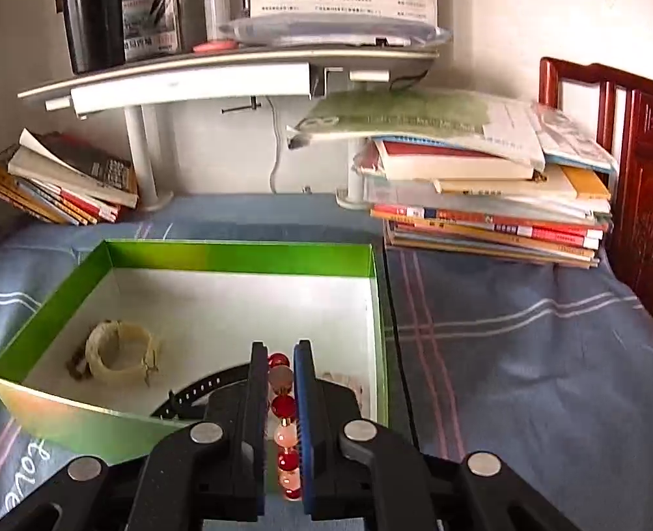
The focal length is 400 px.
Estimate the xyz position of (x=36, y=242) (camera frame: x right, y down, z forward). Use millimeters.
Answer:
(-451, -34, 507)

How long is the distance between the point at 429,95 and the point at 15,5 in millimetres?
764

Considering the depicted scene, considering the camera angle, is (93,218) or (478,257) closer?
(478,257)

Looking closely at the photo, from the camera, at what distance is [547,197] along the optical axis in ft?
1.317

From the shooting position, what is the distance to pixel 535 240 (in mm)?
444

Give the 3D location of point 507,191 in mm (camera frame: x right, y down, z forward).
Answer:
(199, -78, 401)

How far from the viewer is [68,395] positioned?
28.0 cm

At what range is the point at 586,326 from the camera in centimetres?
35.9

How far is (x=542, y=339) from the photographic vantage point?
34.1 cm

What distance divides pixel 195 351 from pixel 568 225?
43.3cm

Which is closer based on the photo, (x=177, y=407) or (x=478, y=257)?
(x=177, y=407)

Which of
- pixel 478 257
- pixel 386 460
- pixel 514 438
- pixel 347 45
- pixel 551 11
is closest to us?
pixel 386 460

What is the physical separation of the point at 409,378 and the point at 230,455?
0.269 meters

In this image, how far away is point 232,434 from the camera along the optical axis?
2.95 inches

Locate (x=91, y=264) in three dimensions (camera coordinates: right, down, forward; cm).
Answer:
(-23.0, 0.0, 34.6)

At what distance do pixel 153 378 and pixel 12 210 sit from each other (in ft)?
1.798

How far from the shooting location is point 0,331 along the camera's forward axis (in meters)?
0.334

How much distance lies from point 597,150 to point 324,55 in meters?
0.325

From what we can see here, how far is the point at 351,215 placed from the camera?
1.929ft

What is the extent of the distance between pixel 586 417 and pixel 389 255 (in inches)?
11.14

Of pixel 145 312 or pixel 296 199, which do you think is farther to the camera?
pixel 296 199

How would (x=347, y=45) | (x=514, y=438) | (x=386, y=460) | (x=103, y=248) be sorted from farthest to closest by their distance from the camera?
1. (x=103, y=248)
2. (x=347, y=45)
3. (x=514, y=438)
4. (x=386, y=460)

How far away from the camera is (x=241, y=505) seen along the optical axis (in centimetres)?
6.1
